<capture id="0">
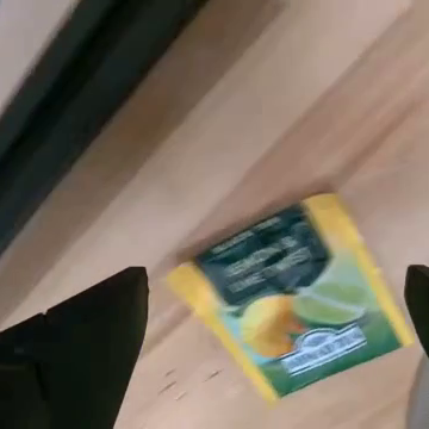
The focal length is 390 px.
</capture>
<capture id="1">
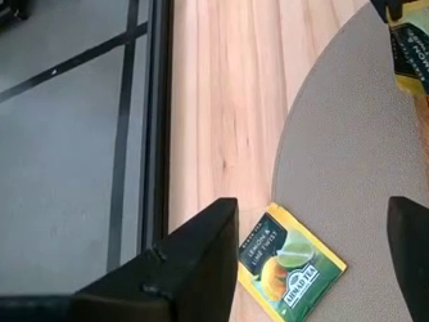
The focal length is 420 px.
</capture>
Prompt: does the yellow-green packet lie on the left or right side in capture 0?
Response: right

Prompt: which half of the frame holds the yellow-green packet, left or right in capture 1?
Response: right

